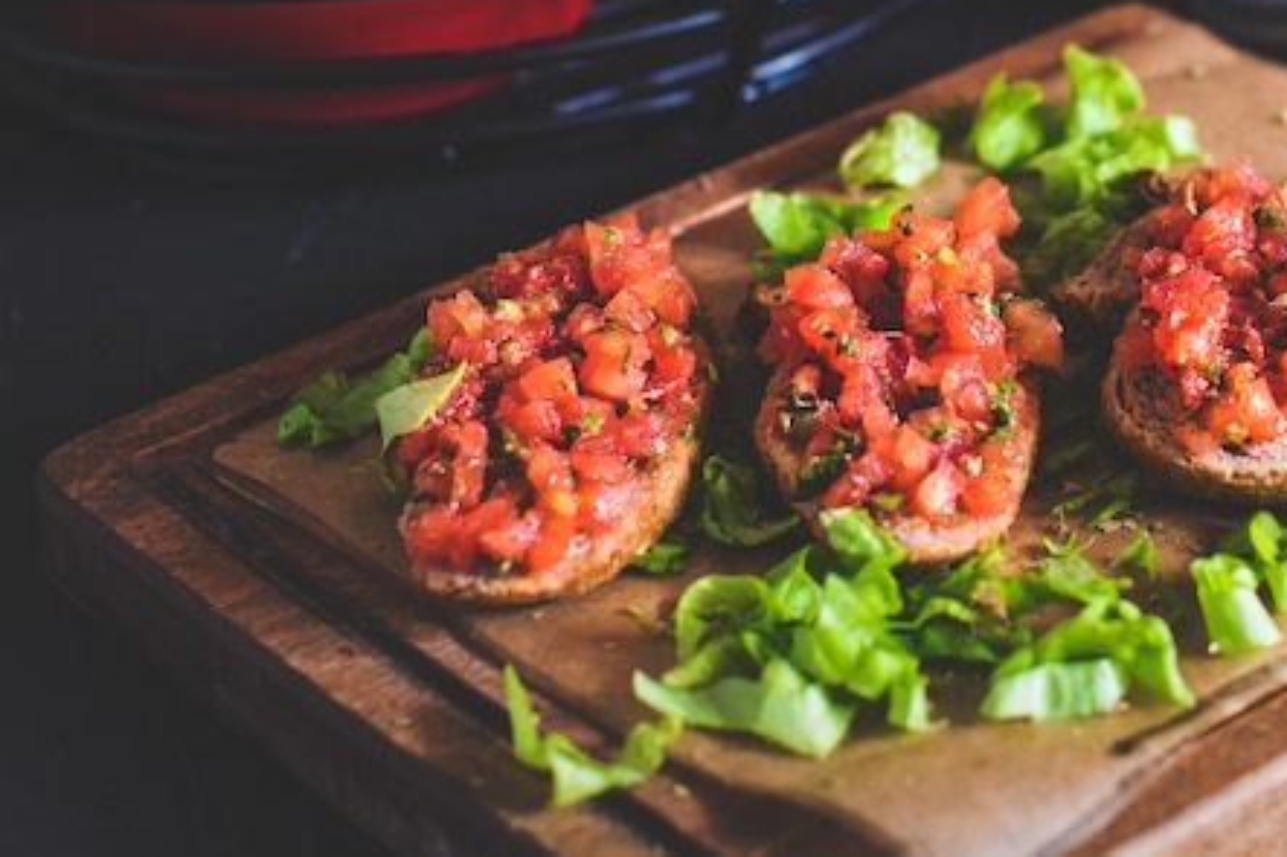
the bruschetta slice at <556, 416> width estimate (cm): 5
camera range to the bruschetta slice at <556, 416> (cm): 71
